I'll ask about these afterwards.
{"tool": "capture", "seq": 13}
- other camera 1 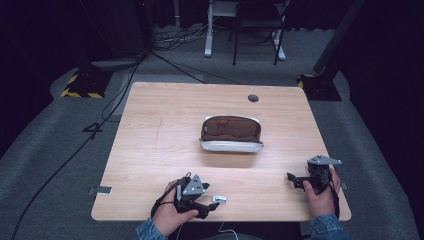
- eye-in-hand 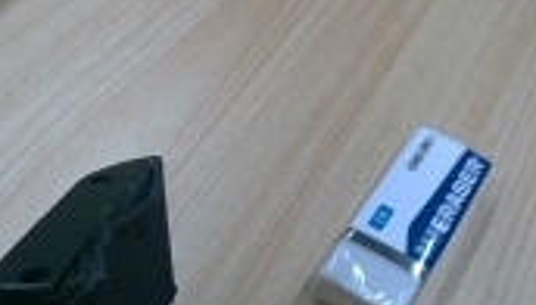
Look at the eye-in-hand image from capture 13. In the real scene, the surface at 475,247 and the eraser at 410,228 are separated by 2cm, point to point.
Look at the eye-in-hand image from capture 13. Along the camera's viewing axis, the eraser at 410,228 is 12cm out.
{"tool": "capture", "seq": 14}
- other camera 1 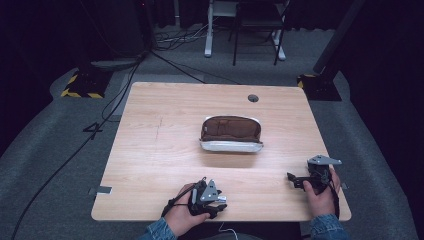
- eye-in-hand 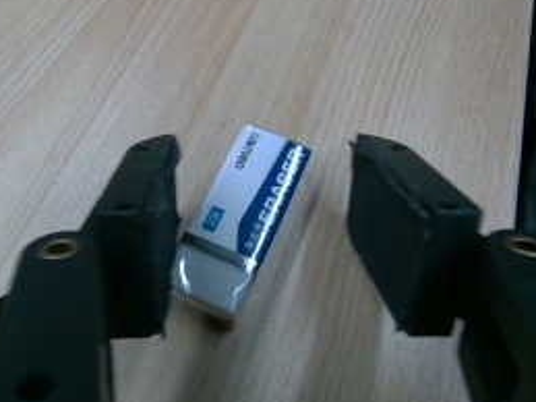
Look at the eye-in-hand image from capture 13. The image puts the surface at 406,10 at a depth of 18cm.
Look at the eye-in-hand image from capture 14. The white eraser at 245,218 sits 10cm from the camera.
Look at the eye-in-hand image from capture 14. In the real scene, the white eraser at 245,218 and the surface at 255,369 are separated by 3cm, point to point.
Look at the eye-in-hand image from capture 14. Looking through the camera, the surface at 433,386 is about 10cm away.
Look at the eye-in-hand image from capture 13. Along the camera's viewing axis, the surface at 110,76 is 16cm out.
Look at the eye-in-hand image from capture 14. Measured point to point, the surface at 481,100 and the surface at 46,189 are 12cm apart.
